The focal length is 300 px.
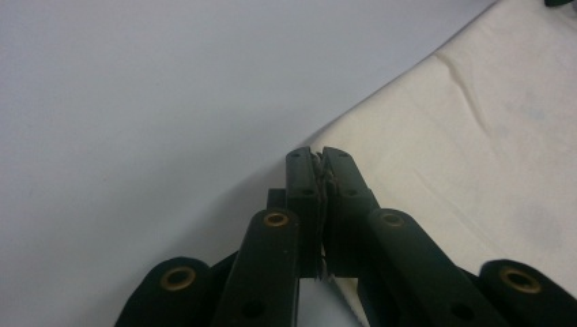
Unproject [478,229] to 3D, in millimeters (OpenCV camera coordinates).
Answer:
(82, 28, 127)

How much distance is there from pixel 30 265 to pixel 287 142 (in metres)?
0.103

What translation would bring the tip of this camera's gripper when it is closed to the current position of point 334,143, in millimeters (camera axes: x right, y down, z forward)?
(12, -17, 25)

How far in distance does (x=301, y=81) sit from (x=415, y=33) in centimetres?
9.2

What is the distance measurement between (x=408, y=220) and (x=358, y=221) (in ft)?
0.041

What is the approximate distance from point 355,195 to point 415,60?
0.130 metres

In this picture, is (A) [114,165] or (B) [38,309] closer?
(B) [38,309]

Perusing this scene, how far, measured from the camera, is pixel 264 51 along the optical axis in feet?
0.527

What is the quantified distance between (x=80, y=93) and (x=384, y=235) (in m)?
0.141

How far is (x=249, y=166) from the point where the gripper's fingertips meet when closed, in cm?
3.0

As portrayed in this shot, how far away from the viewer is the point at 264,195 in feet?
0.397

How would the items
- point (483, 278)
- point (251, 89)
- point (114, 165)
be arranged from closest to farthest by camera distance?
1. point (483, 278)
2. point (114, 165)
3. point (251, 89)

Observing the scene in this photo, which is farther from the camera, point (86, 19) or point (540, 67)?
point (540, 67)

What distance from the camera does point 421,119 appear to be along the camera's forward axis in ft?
0.502

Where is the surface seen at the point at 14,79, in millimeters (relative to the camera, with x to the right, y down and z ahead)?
(-122, -37, 130)

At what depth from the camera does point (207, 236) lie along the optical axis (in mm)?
110

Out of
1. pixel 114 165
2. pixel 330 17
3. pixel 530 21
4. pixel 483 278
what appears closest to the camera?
pixel 483 278

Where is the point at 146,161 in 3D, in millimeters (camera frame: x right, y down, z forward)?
(-58, -1, 121)

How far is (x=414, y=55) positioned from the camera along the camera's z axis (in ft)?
0.582

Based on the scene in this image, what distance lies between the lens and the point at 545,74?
188mm

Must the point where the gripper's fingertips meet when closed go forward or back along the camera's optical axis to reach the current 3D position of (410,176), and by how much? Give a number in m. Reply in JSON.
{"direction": "forward", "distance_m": 0.021}

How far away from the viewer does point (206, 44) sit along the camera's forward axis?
15.7 centimetres

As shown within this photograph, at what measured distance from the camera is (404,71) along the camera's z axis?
0.555 ft

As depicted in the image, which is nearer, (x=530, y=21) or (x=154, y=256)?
(x=154, y=256)

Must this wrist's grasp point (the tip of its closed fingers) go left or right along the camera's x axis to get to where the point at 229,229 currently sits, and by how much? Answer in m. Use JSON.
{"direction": "left", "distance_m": 0.032}

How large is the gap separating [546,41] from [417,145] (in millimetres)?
154

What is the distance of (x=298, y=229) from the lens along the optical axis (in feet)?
0.232
